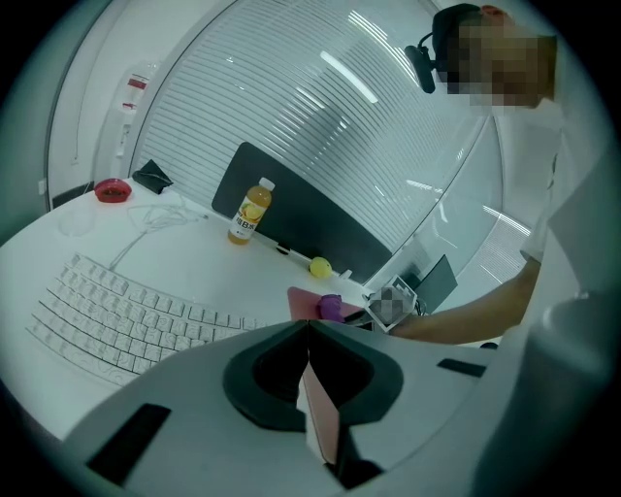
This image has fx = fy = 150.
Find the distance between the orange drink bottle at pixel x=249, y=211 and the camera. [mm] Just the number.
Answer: 353
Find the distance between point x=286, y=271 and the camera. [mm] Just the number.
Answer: 464
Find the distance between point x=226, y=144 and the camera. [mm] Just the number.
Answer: 356
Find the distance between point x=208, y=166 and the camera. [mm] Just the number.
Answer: 374
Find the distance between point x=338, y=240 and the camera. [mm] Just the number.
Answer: 587
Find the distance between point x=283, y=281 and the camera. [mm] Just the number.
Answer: 411
